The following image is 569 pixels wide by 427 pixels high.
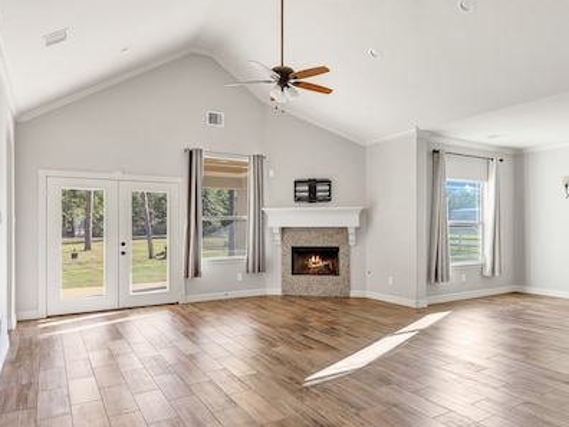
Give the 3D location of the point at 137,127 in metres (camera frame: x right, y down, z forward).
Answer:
(-2.21, -1.32, 7.04)

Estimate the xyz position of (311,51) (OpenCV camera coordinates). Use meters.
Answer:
(0.38, -2.15, 5.81)

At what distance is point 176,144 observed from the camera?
7.30 meters

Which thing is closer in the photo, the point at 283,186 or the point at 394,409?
the point at 394,409

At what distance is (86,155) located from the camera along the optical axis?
22.0 feet

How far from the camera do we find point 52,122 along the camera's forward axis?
6.56 metres

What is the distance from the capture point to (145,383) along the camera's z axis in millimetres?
3738

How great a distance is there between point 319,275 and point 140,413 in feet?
16.0

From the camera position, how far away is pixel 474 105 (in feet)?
17.7

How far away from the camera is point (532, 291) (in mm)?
7701

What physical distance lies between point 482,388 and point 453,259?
4.46 meters

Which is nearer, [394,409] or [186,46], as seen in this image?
[394,409]

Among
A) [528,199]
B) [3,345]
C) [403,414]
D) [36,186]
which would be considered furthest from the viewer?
[528,199]

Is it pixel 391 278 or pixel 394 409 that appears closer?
pixel 394 409

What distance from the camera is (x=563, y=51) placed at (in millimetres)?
3889

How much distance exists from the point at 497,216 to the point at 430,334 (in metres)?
3.61

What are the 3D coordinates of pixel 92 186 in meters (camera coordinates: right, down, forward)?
(-2.73, -0.39, 6.74)

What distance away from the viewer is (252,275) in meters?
7.82

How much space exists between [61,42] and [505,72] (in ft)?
14.8

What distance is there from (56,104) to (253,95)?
298 cm

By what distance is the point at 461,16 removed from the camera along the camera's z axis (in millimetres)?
4047

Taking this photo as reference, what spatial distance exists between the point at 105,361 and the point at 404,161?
489 cm

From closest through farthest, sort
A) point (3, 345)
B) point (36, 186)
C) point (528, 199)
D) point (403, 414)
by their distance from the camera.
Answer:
point (403, 414)
point (3, 345)
point (36, 186)
point (528, 199)
